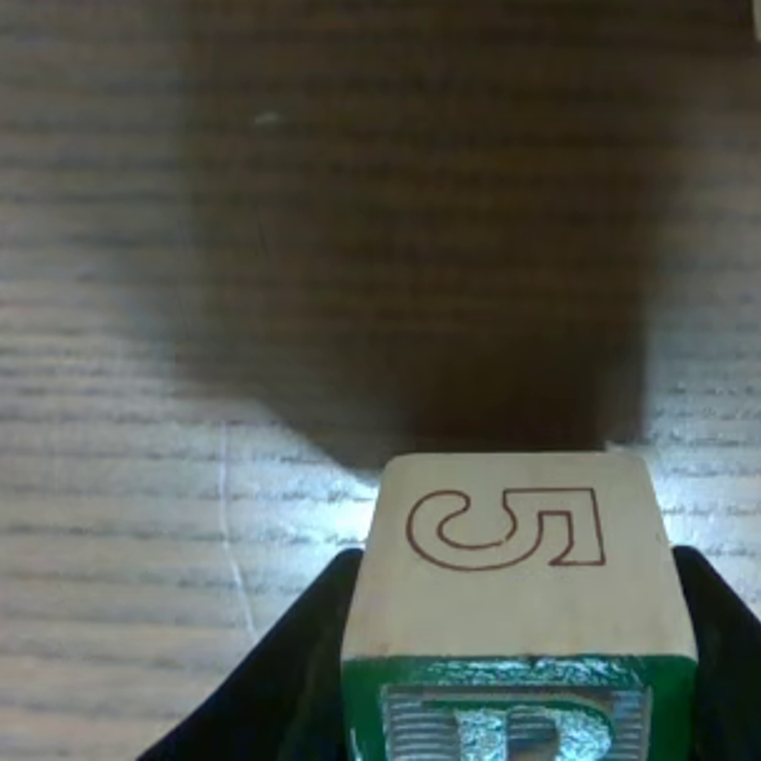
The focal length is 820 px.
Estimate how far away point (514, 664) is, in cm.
6.9
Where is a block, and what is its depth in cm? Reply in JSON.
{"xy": [521, 639], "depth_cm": 7.1}
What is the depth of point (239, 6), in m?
0.09
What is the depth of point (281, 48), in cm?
8.9
